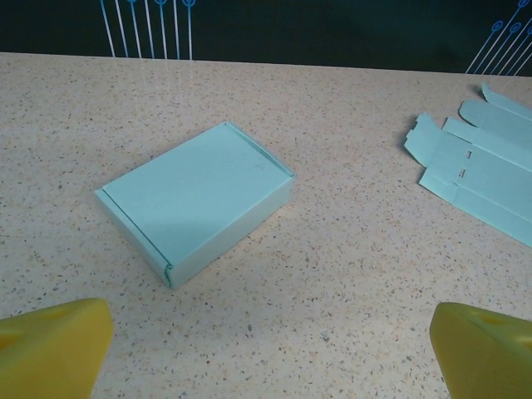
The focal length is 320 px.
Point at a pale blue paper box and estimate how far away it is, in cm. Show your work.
Pixel: (191, 203)
Edge pixels: (168, 151), (237, 242)
Apparent size = √((237 - 168)² + (242 - 151)²) = 114 px
Actual size ≈ 11.0 cm
Distance from the camera = focal length · actual size / apparent size = 320 · 11.0 / 114 = 30.9 cm
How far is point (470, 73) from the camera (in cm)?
60.2
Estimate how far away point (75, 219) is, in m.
0.305
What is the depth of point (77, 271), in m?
0.275
